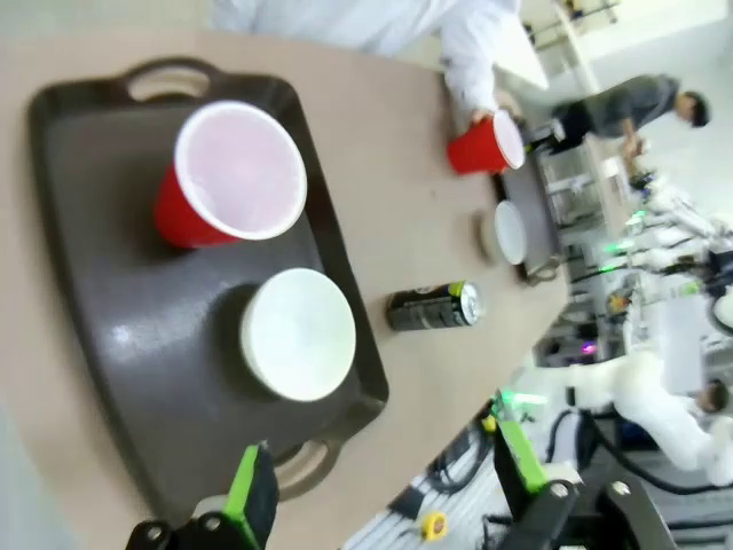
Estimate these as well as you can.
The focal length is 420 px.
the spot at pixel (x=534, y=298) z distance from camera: 34.7 inches
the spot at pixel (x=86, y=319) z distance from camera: 10.3 inches
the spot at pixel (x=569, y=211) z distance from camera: 99.2 inches
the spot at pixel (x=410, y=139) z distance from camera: 24.2 inches
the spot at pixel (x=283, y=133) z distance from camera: 11.4 inches
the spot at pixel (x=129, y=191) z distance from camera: 11.8 inches
